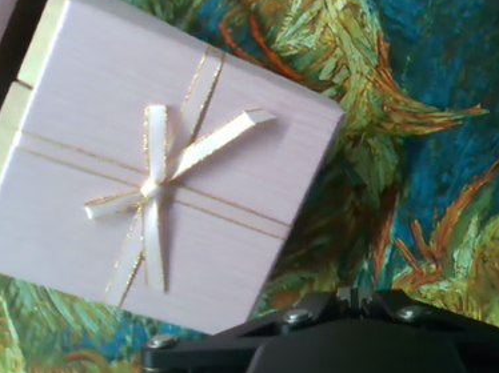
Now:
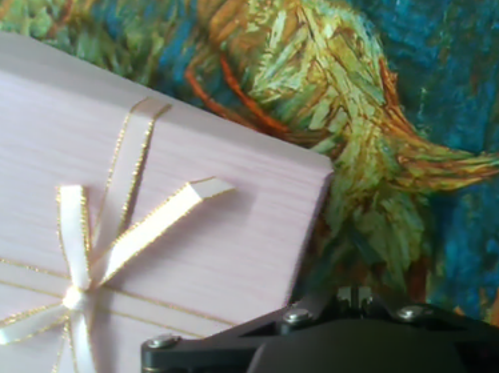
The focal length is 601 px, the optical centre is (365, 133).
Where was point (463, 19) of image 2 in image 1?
[443, 7]
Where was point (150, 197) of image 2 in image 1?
[212, 119]
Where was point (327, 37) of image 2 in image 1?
[338, 9]
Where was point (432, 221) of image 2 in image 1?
[404, 157]
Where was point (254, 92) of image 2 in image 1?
[275, 46]
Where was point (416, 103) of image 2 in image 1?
[402, 67]
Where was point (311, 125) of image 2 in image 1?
[320, 77]
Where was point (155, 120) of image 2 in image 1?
[222, 63]
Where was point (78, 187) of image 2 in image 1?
[162, 106]
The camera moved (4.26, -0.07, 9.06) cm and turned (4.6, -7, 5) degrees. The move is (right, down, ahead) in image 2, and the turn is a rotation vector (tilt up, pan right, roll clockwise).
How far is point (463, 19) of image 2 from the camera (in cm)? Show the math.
Match in image 1: (443, 7)
Lens distortion: small
With the camera's turn undone = (443, 7) rotated by (-4.6, 7, -5) degrees = (508, 45)
Parallax in x = 508 - 463 = 45 px
Pixels from centre = 508 - 365 = 143 px
Depth = (focal length · move right - pixels from centre · move ahead) / parallax = (601 · 4.26 - 143 · 9.06) / 45 = (2560.26 - 1295.58) / 45 = 1264.68 / 45 = 28.1 cm
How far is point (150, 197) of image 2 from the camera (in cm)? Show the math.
Match in image 1: (212, 119)
Lens distortion: small
With the camera's turn undone = (212, 119) rotated by (-4.6, 7, -5) degrees = (289, 177)
Parallax in x = 289 - 150 = 139 px
Pixels from centre = 289 - 365 = -76 px
Depth = (focal length · move right - pixels from centre · move ahead) / parallax = (601 · 4.26 - (-76) · 9.06) / 139 = (2560.26 - (-688.56)) / 139 = 3248.82 / 139 = 23.4 cm
